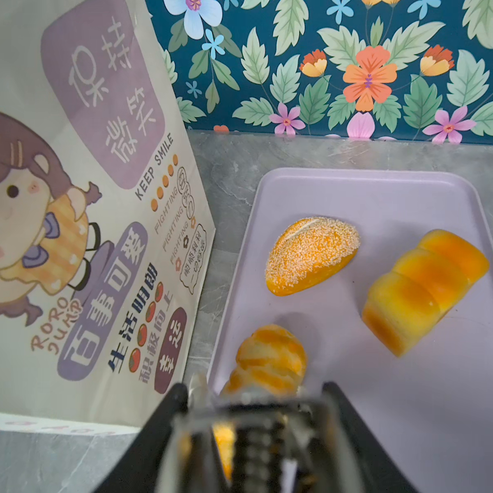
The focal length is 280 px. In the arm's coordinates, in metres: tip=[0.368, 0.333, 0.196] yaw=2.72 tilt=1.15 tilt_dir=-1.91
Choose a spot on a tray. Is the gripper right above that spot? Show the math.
Tray: at (449, 404)
Going straight down, the gripper lands at: (288, 441)
Offset right in the image: about 0.134 m
Offset up in the image: about 0.021 m
Image right, in the arm's axes = (cos(yaw), sin(yaw)) = (cos(2.72), sin(2.72)) = (-0.912, 0.409)
Image up, in the arm's axes = (-sin(yaw), cos(yaw)) = (-0.409, -0.912)
Move = offset right * image right + offset up * image up = 0.134 * (-0.912, 0.409) + 0.021 * (-0.409, -0.912) = (-0.131, 0.036) m
Target = tip + move = (0.368, 0.333) + (-0.131, 0.036) = (0.237, 0.369) m
Distance to move = sqrt((-0.131)^2 + 0.036^2) = 0.136 m
Lined up (within 0.02 m)? 0.136 >= 0.02, so no
